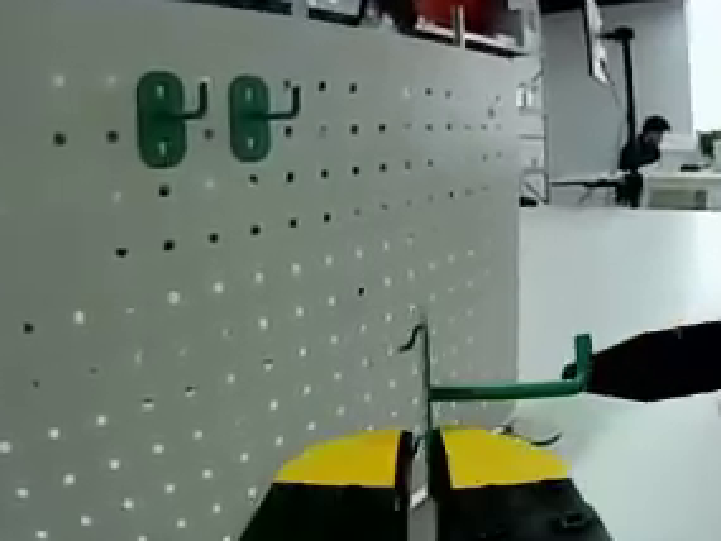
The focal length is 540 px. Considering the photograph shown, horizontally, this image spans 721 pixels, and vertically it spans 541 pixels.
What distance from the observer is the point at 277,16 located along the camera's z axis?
0.874 feet

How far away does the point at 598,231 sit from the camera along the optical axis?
4.879ft

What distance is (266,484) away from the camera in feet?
1.016

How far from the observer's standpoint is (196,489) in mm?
272

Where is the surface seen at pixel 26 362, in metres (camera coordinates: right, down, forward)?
(-0.146, 0.046, 0.200)

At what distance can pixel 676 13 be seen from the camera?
4309 millimetres

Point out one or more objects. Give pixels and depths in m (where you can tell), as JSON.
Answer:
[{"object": "green hook", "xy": [489, 382]}, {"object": "white worktop", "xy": [684, 471], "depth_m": 0.400}]

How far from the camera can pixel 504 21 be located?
421.7cm

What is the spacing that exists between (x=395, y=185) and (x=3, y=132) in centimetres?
24.9

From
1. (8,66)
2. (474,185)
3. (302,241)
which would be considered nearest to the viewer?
(8,66)

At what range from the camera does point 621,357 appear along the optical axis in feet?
0.575

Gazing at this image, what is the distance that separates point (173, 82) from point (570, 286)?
924 mm

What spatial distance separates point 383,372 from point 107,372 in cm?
19.9

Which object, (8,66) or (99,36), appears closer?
(8,66)

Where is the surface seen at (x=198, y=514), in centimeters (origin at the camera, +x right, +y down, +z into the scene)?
(-9.3, 14.2, 27.5)

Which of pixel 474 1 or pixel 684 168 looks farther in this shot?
pixel 474 1

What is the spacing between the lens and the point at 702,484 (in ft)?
1.226

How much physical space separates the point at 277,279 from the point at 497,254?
244 millimetres
